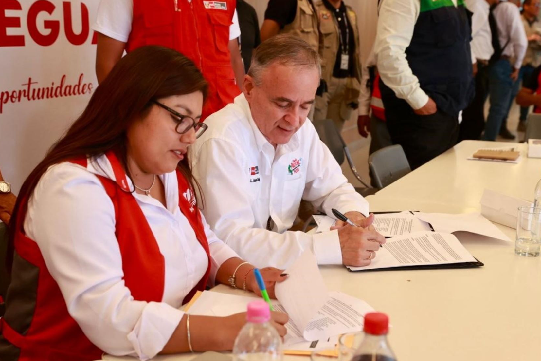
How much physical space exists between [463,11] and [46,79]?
2.32 metres

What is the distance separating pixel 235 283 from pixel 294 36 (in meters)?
0.83

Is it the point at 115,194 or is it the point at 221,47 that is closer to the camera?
the point at 115,194

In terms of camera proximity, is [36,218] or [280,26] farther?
[280,26]

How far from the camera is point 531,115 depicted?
4.15m

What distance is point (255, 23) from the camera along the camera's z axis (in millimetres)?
4082

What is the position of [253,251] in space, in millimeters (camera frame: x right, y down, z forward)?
(-49, 208, 1804)

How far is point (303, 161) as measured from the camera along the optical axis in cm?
226

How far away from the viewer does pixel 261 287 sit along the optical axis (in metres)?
1.28

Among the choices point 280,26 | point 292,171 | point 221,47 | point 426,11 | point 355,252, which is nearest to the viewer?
point 355,252

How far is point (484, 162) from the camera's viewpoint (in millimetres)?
3137

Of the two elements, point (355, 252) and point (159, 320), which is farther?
point (355, 252)

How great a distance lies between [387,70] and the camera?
133 inches

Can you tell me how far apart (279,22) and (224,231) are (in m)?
2.94

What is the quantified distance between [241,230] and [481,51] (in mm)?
4846

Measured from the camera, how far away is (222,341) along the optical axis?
1.21m

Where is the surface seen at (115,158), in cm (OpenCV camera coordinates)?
(-36, -5, 141)

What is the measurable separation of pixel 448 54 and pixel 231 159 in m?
1.95

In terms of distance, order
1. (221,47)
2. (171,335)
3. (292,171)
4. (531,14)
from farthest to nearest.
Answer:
(531,14) → (221,47) → (292,171) → (171,335)

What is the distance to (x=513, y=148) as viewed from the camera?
11.2 feet

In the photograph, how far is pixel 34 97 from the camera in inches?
117

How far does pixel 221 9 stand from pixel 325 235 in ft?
4.75

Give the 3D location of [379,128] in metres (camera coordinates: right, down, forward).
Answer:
(0.74, -0.35, 4.20)
